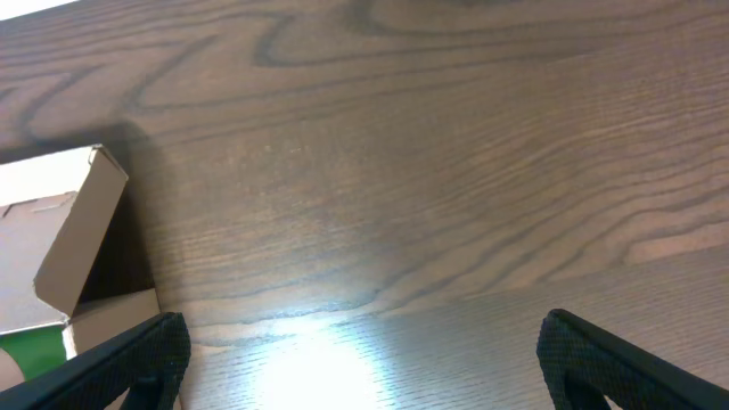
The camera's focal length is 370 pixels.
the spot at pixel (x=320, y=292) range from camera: 34.0 centimetres
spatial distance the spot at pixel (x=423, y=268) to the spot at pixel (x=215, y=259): 19.2 centimetres
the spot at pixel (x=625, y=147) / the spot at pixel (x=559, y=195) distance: 7.1 centimetres
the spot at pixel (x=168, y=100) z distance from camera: 34.4 centimetres
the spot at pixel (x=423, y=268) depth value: 33.5 centimetres
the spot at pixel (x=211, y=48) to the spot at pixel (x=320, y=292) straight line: 24.8 centimetres
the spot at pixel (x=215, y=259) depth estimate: 34.5 centimetres
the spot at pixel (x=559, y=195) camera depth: 32.8 centimetres
